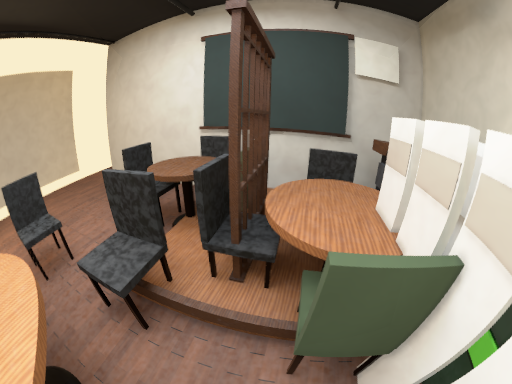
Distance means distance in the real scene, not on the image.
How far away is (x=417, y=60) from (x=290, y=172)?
2.853m

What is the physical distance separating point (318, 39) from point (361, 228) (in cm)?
262.9

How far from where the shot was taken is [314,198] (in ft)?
4.108

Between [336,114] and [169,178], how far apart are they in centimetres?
227.0

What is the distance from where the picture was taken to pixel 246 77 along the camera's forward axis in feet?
3.309

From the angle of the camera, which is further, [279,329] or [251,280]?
[251,280]

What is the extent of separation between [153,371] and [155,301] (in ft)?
1.802

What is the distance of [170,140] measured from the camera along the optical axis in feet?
10.743

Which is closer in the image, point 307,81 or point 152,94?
point 307,81

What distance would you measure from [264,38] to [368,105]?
1.993 metres

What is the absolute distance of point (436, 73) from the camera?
1556 mm

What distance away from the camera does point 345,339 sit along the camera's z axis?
1.627 ft

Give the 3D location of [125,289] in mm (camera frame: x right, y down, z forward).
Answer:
(-687, 513, 798)

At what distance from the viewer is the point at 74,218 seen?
2087 millimetres

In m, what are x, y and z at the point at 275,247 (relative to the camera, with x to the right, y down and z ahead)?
(0.122, 0.347, 1.204)

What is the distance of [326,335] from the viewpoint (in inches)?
19.72

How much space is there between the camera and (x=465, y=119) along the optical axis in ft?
3.923

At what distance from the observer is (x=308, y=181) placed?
1.568m

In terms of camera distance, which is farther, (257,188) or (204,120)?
(204,120)

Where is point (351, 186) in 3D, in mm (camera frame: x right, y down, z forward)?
(780, -45, 1492)

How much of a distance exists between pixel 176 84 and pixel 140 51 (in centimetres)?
128.4

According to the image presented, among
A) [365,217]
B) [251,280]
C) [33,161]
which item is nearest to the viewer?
[365,217]

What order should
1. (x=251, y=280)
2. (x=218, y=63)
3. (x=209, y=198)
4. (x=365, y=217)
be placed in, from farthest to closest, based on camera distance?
1. (x=218, y=63)
2. (x=251, y=280)
3. (x=209, y=198)
4. (x=365, y=217)
